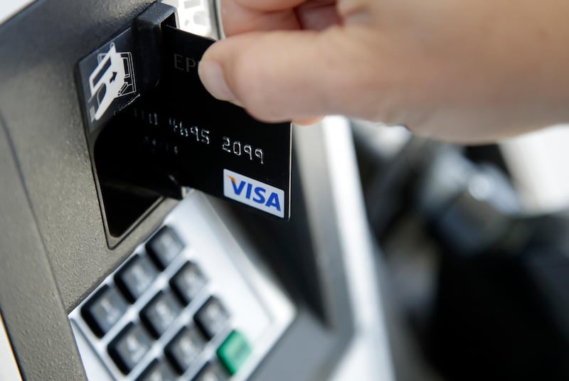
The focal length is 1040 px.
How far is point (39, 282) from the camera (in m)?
0.256
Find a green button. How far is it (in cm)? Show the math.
Position in the image: (234, 352)
Opposite edges: (229, 372), (239, 333)
Apparent span = √((239 - 229)² + (372 - 333)²) = 40 px
True span ≈ 1.3 cm
Distance from the camera = focal length · true span / apparent span = 1040 · 1.3 / 40 = 33.8 cm
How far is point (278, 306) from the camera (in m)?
0.371
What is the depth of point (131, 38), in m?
0.267
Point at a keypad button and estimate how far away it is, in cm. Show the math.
Position in the image: (104, 310)
Opposite edges: (91, 329), (117, 290)
Apparent span = √((117 - 91)² + (329 - 290)²) = 47 px
True span ≈ 1.4 cm
Distance from the camera = focal length · true span / apparent span = 1040 · 1.4 / 47 = 31.0 cm
